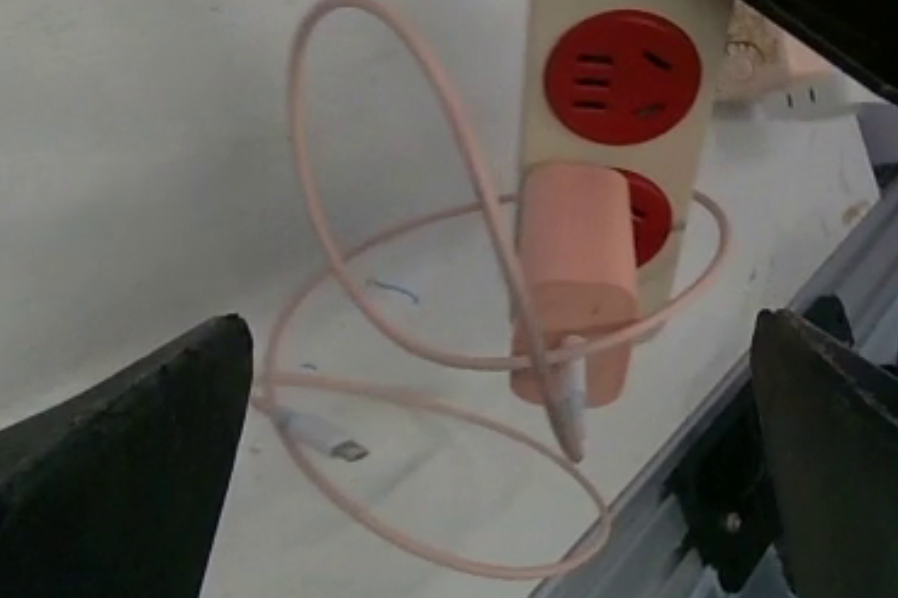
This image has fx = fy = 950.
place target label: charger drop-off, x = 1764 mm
**If the end effector travels 6 centimeters straight along where it's pointed, does it stop short of the plug @ [582, 273]? True or false?**
false

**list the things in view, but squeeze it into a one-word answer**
Electronics

**Do we move right or left to line up with the plug @ [582, 273]?**
right

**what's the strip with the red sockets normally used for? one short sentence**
It supplies mains power to several devices at once.

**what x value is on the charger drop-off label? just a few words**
1764 mm

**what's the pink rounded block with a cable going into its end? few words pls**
a USB charger

